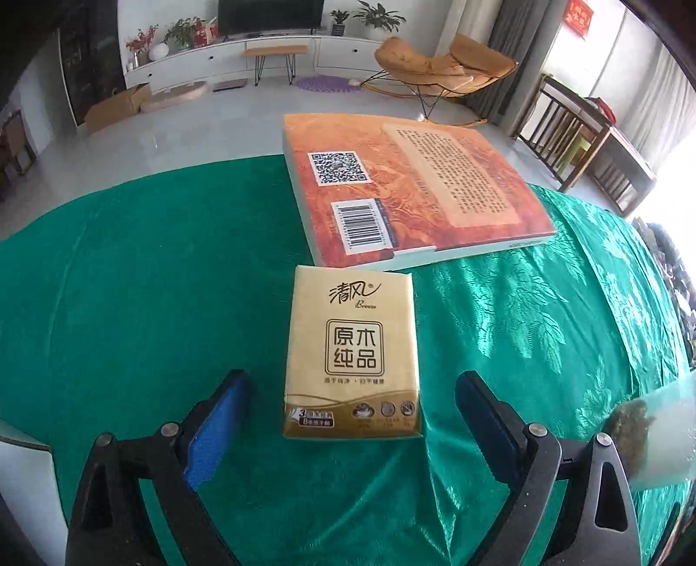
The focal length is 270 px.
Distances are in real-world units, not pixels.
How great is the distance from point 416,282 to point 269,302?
79 mm

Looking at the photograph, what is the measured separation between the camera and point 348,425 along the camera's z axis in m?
0.086

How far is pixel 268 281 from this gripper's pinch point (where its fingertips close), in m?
0.061

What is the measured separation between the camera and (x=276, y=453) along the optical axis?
0.096m

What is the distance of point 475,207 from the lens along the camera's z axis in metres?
0.154

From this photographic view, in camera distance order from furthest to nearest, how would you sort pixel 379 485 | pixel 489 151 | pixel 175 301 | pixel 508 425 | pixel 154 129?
1. pixel 154 129
2. pixel 489 151
3. pixel 175 301
4. pixel 379 485
5. pixel 508 425

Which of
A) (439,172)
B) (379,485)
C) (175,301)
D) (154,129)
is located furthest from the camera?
(154,129)

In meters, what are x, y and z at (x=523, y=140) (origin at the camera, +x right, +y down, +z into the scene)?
(1.401, -1.292, 1.567)

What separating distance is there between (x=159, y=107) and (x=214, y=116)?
29.70 inches

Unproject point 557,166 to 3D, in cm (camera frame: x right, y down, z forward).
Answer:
(154.3, -99.7, 139.0)

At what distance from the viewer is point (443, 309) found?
0.459 ft

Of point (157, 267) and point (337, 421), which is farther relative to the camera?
point (157, 267)

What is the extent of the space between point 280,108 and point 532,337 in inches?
69.70

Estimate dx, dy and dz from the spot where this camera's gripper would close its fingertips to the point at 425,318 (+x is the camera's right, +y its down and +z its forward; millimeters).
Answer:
(38, -25, 5)

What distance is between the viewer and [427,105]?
156.2cm

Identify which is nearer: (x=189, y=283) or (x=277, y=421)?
(x=277, y=421)

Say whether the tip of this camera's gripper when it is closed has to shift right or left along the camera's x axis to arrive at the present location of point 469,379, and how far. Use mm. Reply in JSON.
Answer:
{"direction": "right", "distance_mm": 47}

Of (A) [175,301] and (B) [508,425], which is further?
(A) [175,301]

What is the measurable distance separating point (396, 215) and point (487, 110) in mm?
2456

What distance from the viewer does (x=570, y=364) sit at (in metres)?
0.136

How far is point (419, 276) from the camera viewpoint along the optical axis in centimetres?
14.7

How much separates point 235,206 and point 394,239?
10.3 cm

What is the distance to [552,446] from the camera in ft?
0.182

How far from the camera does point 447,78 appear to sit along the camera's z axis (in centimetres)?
100.8

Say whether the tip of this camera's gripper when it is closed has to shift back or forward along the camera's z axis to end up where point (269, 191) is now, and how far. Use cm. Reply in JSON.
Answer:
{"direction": "forward", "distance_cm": 3.3}

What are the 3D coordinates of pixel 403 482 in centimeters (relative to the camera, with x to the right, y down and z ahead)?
(2.2, 8.0, 9.6)

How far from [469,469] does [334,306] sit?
101 millimetres
